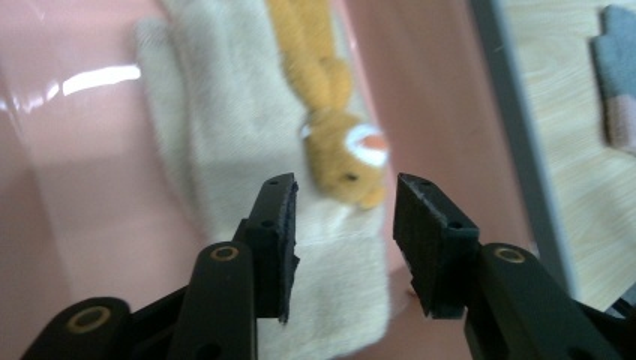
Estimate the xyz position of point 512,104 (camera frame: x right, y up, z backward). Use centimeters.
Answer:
(8.1, 3.2, -13.4)

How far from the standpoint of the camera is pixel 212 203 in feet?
0.402

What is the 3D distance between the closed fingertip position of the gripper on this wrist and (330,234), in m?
0.034

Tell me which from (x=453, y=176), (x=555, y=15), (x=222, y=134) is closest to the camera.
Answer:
(x=222, y=134)

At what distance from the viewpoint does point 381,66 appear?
7.64 inches

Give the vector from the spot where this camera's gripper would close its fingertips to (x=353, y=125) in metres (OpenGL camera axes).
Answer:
(0.005, 0.031, -0.024)

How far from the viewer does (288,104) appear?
13.9 cm

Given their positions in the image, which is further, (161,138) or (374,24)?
(374,24)

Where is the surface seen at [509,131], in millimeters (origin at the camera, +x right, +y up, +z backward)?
(81, 21, -138)

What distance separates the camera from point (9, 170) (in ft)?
0.433

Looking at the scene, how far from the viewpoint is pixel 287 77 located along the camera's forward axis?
0.142 meters

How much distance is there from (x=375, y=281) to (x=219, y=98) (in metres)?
0.102

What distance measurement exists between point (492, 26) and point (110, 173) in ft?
0.585

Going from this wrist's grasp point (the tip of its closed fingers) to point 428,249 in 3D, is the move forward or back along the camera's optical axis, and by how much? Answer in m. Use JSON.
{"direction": "back", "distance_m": 0.034}

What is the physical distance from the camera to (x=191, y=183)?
5.32 inches

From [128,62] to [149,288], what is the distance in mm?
108

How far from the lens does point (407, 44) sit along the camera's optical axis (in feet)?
0.565

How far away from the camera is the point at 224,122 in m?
0.124

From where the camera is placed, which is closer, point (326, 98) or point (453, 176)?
point (326, 98)

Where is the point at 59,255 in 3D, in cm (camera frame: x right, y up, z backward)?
(-11.1, -3.2, -13.8)

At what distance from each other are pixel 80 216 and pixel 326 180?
11.0cm

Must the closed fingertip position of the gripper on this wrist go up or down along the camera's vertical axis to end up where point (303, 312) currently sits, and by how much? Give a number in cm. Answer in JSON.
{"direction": "down", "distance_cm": 4.8}

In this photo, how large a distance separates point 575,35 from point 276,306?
0.402 metres

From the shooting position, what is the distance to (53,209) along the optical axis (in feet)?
0.455

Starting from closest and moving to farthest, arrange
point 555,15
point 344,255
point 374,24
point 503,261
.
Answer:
1. point 503,261
2. point 344,255
3. point 374,24
4. point 555,15

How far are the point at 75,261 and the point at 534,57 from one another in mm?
367

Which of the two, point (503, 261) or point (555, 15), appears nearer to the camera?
point (503, 261)
